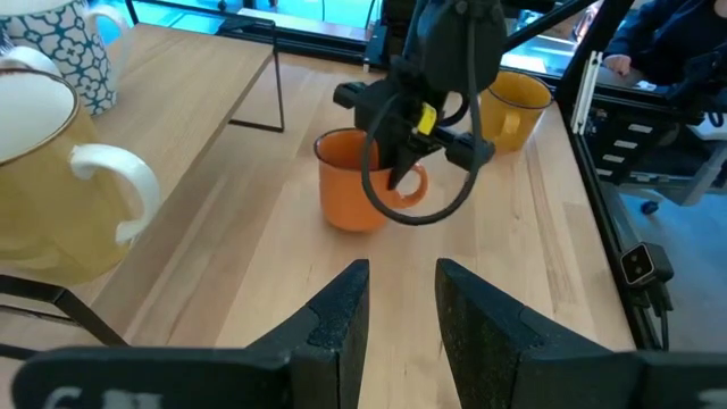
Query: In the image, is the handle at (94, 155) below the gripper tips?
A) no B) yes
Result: A)
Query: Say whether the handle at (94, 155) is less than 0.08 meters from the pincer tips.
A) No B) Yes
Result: A)
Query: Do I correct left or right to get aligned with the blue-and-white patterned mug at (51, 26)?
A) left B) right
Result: A)
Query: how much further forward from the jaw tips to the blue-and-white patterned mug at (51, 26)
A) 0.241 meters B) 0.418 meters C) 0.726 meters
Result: A)
